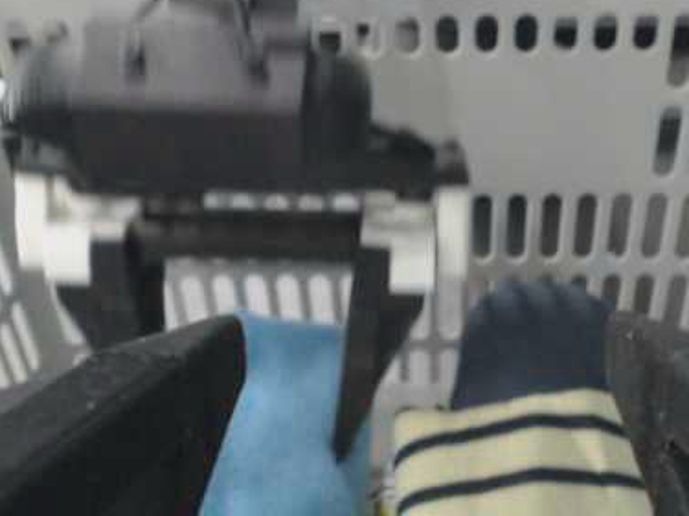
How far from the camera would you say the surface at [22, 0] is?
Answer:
421 mm
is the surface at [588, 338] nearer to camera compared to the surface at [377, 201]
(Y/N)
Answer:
N
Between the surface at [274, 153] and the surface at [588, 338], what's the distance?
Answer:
163 mm
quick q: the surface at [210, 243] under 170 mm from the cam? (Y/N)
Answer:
N
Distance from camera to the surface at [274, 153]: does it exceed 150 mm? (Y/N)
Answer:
Y
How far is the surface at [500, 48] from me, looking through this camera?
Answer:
422 mm
